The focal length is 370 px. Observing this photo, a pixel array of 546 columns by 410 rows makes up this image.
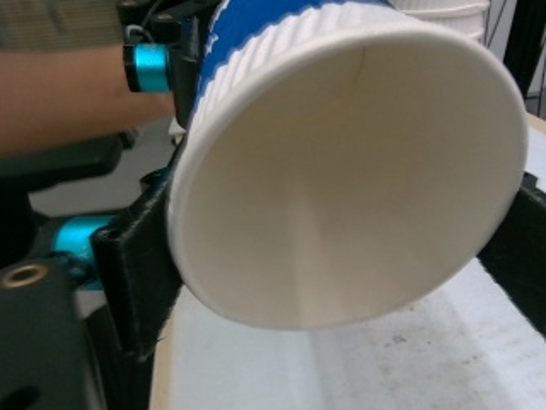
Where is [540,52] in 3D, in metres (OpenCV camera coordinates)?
(0.897, -0.514, 1.166)

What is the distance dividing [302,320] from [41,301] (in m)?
0.07

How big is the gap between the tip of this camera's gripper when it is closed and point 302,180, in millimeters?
27

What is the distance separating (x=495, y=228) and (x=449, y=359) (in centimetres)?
19.4

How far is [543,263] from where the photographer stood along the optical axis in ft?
0.25

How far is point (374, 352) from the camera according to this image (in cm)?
25.5

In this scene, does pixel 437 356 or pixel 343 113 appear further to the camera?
pixel 437 356

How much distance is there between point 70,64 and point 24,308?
0.33 meters

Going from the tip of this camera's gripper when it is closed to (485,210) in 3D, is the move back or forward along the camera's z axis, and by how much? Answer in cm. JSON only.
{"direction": "back", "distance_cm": 2.2}

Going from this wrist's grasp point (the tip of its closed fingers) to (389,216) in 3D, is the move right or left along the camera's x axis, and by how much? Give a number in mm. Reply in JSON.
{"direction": "right", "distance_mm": 20}

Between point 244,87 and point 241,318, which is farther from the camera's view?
point 241,318

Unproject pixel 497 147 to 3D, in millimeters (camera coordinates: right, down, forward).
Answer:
(51, -13, 81)

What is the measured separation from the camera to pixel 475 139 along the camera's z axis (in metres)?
0.08

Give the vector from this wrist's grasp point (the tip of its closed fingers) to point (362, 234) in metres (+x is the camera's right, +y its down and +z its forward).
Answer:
(0.012, 0.004, 0.013)

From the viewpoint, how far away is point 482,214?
9.0cm

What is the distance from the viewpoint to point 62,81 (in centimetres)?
33.4

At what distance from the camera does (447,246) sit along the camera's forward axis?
101mm

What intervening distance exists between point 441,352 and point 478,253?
0.18 metres

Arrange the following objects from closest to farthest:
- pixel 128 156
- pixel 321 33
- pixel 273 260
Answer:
pixel 321 33, pixel 273 260, pixel 128 156

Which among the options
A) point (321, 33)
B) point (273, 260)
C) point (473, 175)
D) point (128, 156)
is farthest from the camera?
point (128, 156)

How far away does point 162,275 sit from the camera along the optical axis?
0.09m

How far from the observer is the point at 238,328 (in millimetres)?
287

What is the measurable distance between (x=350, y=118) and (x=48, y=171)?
15.60 inches

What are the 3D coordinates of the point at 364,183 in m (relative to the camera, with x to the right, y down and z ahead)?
(0.032, -0.007, 0.126)

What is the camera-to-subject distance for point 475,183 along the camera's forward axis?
9.0cm

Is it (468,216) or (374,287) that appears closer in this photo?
(468,216)

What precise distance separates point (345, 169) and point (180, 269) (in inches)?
2.73
